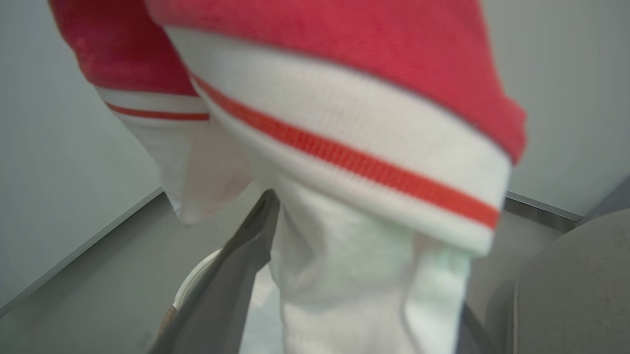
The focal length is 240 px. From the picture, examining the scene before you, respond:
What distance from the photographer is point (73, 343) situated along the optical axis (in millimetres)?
421

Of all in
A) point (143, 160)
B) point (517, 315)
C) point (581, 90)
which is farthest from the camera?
point (143, 160)

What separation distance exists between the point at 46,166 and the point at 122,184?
0.14m

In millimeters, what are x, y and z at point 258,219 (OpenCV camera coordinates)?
(-21, 16, 89)

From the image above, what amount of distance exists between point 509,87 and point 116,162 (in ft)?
2.58

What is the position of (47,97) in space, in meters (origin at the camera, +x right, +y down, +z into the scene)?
(-0.423, -0.126, 0.361)

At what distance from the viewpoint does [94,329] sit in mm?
439

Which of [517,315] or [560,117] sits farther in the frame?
[560,117]

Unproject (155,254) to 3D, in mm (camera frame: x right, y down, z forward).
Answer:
(-370, 180, 555)

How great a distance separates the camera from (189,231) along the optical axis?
59.6 cm

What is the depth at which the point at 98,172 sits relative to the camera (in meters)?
0.46

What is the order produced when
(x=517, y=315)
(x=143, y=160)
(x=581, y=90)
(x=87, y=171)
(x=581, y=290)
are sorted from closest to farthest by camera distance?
(x=581, y=290)
(x=517, y=315)
(x=581, y=90)
(x=87, y=171)
(x=143, y=160)

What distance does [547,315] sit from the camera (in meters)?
0.28

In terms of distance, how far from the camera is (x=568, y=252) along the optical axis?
0.979 ft

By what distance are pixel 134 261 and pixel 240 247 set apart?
0.63 m

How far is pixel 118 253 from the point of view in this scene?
557 millimetres

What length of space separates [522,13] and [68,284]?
101.5cm

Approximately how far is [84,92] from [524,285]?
77.9cm

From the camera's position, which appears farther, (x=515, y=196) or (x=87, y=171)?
(x=515, y=196)

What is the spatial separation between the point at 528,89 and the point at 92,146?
0.82 metres

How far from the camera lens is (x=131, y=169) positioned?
51.8cm

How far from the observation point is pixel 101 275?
51.5 centimetres

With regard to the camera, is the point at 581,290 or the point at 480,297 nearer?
the point at 581,290
